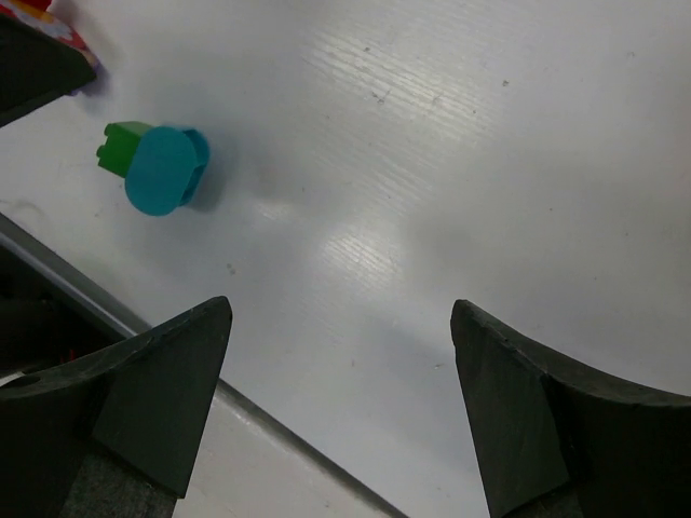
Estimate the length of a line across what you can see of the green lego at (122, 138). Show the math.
True size: about 3.7 cm
Opposite edges: (106, 168), (132, 121)
Size in the image = sqrt((132 - 106)^2 + (168 - 121)^2) = 54 px
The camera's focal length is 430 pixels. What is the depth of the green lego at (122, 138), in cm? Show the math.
Distance from the camera = focal length * true size / size in the image = 430 * 3.7 / 54 = 29.5 cm
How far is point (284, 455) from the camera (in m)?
0.322
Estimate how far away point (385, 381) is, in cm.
29.2
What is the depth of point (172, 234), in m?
0.330
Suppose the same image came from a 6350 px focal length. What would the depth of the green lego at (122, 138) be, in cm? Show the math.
Distance from the camera = focal length * true size / size in the image = 6350 * 3.7 / 54 = 435.1 cm
